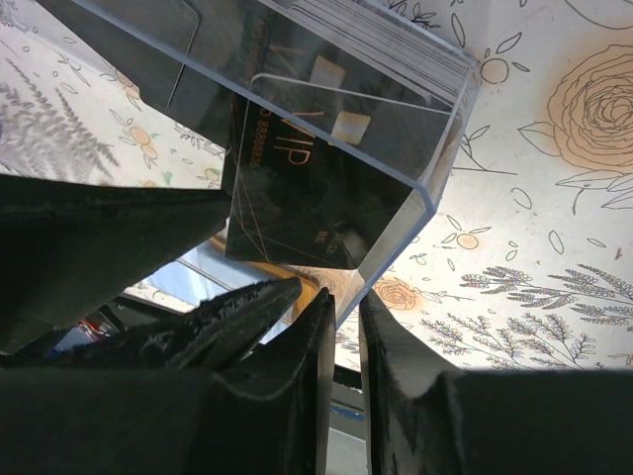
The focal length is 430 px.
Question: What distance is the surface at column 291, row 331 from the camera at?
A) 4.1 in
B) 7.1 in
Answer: A

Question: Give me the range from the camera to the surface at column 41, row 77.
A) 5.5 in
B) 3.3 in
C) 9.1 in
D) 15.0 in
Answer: C

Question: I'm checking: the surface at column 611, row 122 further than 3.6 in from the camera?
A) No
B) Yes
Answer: B

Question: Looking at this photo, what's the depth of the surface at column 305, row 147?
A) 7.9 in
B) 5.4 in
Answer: B

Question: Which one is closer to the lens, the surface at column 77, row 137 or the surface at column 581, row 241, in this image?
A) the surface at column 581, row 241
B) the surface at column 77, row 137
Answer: A

